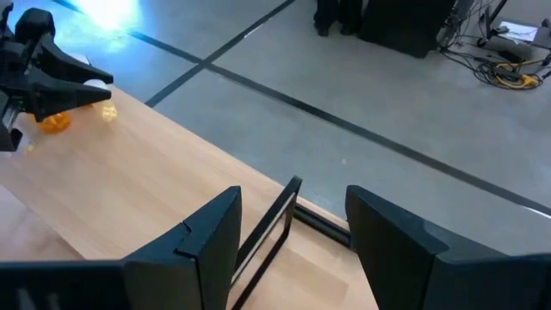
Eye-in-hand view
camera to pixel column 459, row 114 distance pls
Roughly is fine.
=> 193 centimetres from the camera.
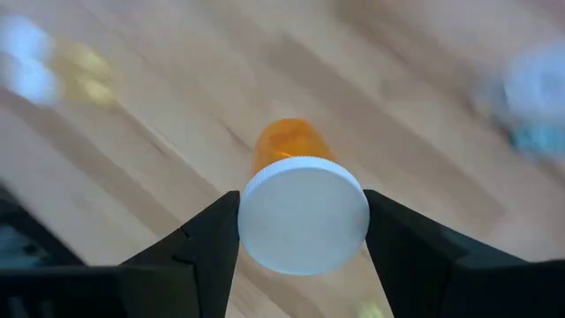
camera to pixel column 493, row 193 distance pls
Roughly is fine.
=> 20 centimetres from the camera.
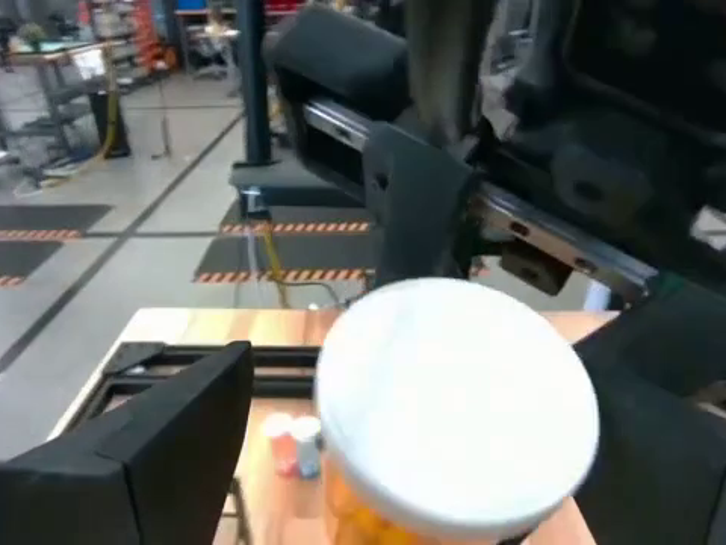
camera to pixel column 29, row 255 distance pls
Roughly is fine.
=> 261 centimetres from the camera.
